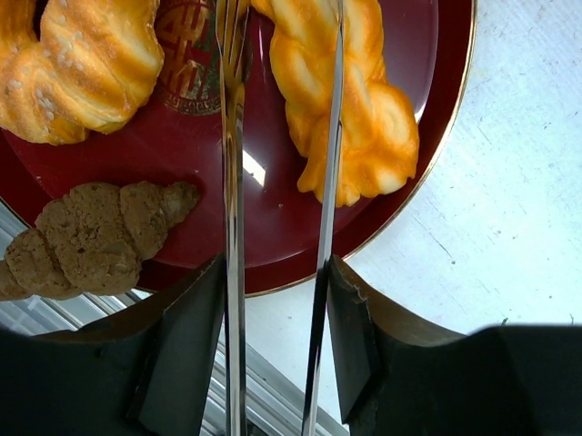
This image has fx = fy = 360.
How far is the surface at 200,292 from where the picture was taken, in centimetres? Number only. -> 10.6
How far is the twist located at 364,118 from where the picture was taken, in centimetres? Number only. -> 19.1
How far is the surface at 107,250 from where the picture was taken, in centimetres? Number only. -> 19.6
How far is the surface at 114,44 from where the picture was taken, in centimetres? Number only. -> 16.8
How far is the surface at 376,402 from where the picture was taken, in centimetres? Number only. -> 6.6
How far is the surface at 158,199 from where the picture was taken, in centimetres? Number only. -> 21.4
